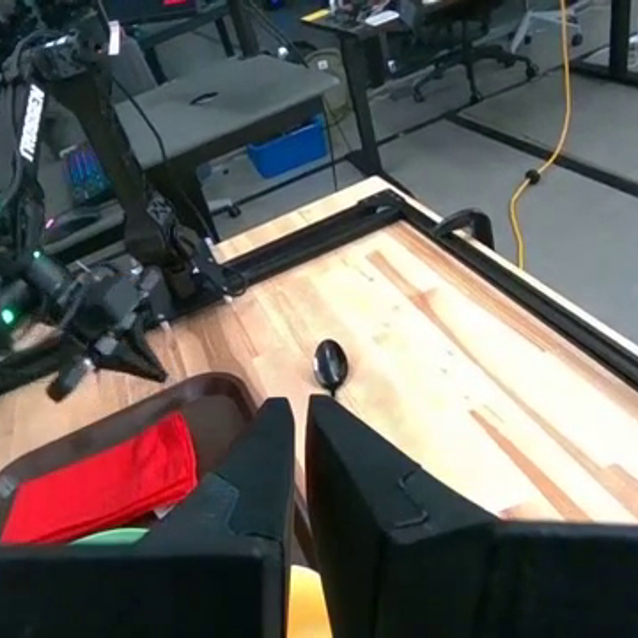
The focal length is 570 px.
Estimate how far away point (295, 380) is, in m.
0.704
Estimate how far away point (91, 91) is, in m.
0.687
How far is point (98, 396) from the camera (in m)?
0.815
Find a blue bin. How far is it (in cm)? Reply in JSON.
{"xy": [277, 156], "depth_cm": 333.0}
